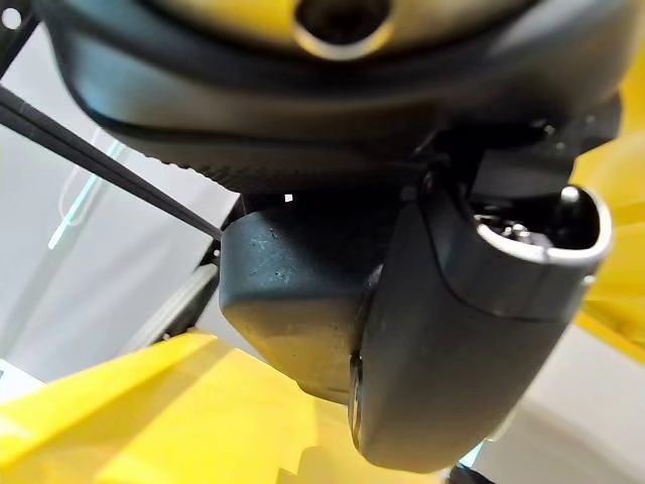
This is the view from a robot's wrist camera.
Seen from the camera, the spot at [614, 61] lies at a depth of 4 centimetres.
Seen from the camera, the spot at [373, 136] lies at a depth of 6 centimetres.
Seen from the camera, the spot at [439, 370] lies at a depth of 7 centimetres.
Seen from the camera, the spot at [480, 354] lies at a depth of 6 centimetres.
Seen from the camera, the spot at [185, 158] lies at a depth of 6 centimetres.
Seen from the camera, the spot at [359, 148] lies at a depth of 6 centimetres.
